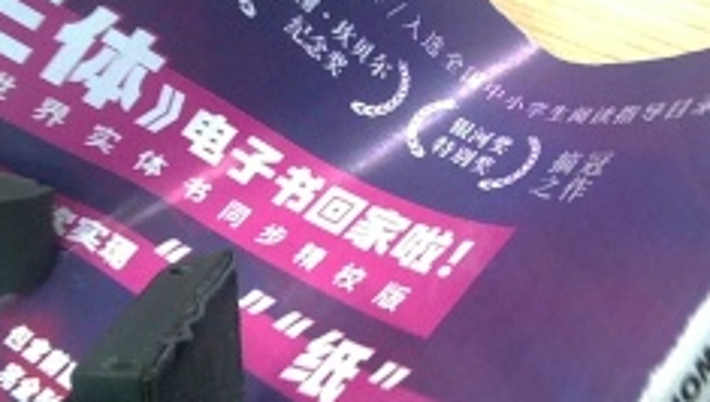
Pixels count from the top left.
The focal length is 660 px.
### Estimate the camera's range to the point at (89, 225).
About 5.1 inches

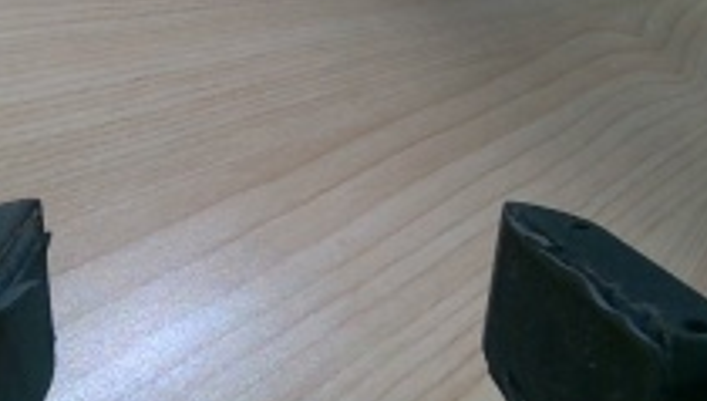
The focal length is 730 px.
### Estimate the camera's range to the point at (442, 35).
About 11.2 inches

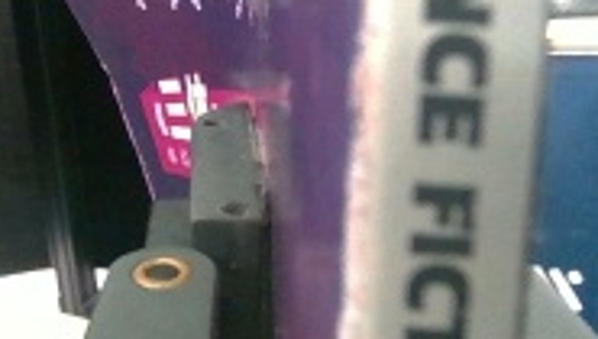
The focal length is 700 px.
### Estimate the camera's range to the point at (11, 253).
About 66.0 inches

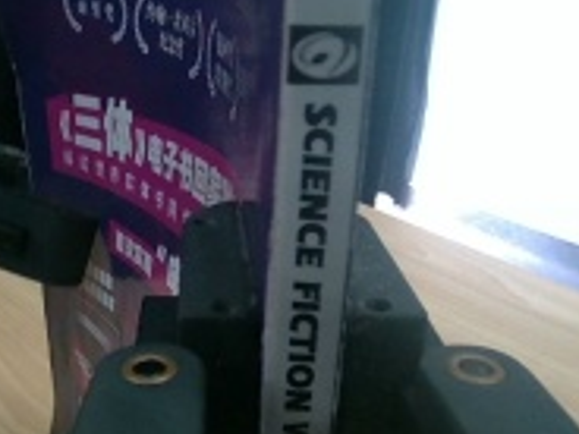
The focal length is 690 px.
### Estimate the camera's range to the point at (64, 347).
About 8.5 inches

